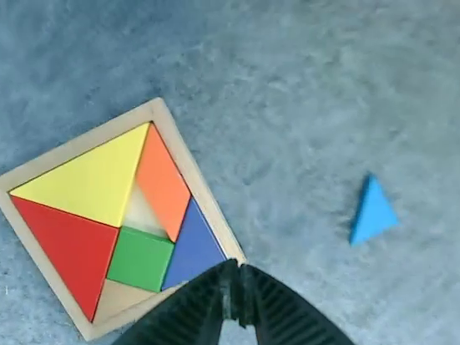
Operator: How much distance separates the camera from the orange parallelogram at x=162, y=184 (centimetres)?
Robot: About 23.4 cm from the camera.
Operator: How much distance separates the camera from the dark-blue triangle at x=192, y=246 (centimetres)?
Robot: About 24.3 cm from the camera.
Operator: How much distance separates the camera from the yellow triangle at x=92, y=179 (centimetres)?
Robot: About 23.1 cm from the camera.
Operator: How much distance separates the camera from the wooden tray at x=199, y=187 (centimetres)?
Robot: About 23.6 cm from the camera.
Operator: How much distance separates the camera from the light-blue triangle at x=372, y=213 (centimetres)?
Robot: About 24.4 cm from the camera.
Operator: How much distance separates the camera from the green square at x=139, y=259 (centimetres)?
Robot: About 24.3 cm from the camera.
